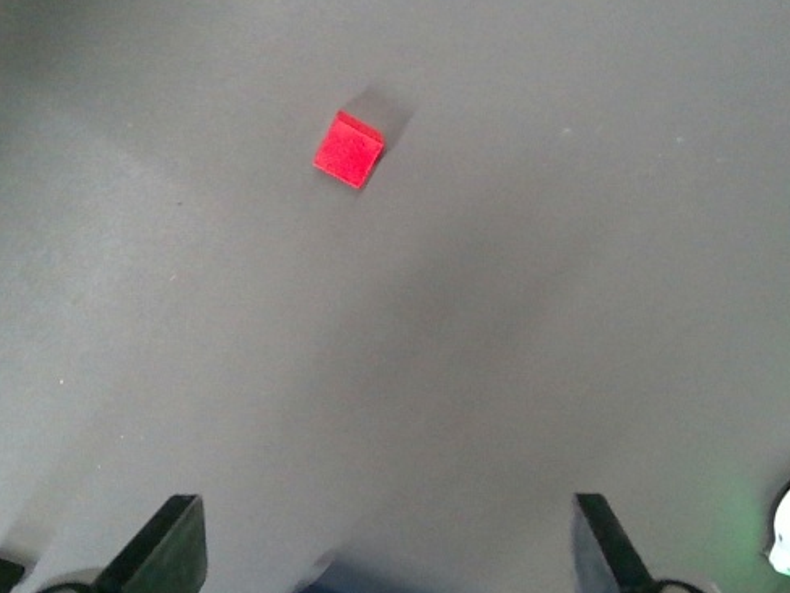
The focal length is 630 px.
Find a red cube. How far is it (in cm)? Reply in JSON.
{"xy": [350, 151], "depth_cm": 41.7}
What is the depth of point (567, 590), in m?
0.68
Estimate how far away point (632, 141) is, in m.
0.46
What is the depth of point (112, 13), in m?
0.40
